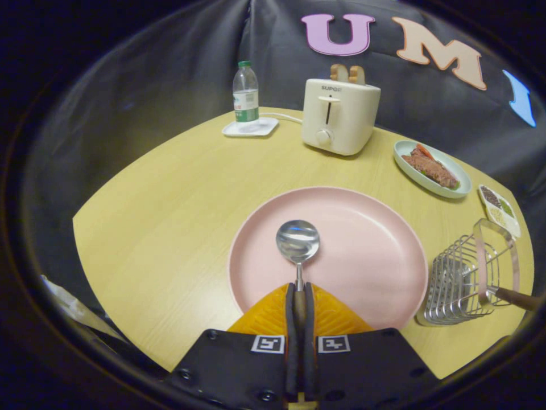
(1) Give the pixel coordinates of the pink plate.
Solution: <378, 261>
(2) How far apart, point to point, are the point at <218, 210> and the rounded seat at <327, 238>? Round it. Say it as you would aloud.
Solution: rounded seat not visible
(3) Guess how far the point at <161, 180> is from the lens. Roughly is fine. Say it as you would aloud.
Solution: three hundred forty-nine millimetres
